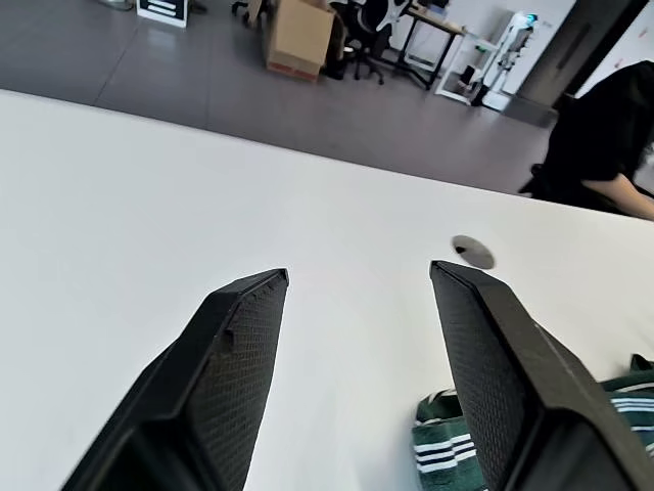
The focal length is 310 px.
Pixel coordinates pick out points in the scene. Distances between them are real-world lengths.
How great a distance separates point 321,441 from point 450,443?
0.079m

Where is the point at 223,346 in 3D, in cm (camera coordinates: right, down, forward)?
(-2.2, 1.7, 6.2)

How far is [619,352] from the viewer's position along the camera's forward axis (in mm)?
343

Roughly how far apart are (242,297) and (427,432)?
0.581ft

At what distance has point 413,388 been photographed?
0.733 feet

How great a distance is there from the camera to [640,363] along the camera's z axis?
1.080 ft

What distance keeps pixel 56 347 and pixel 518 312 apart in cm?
22.7

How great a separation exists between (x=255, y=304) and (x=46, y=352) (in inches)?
6.81

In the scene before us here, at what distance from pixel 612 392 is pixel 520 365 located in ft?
1.020

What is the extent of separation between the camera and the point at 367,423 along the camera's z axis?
196 millimetres

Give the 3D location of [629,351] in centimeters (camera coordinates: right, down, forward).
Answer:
(33.7, 10.2, 35.1)

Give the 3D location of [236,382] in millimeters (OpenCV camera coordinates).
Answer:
(-21, 26, 67)

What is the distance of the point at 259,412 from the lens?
0.262 ft

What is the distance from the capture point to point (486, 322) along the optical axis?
0.066 metres

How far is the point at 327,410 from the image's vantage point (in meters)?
0.195

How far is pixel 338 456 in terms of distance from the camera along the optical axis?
0.590 ft

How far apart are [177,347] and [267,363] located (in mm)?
30

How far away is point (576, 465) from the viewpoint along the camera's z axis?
49 millimetres
